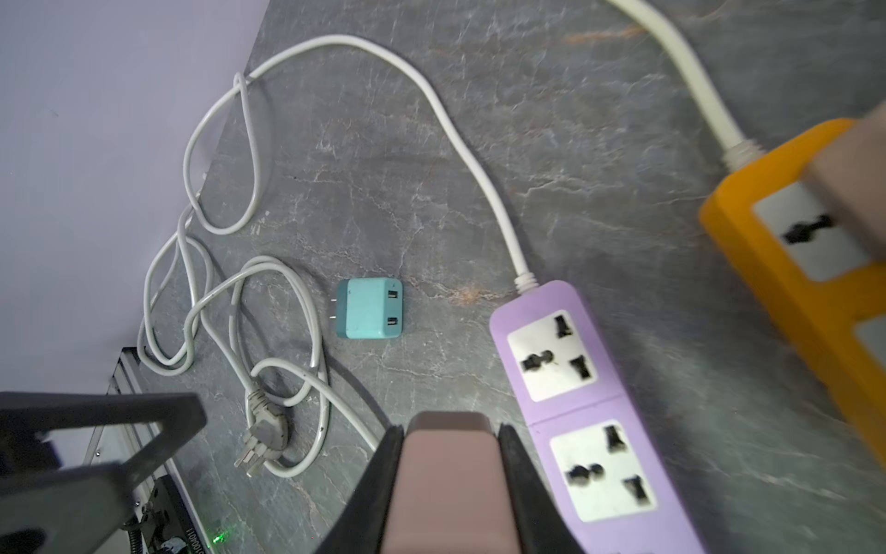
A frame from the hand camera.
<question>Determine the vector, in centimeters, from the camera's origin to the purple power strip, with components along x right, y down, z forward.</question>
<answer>8.6, 10.1, 12.7</answer>
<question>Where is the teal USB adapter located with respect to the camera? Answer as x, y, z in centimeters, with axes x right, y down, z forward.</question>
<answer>-5.7, 2.3, 22.3</answer>
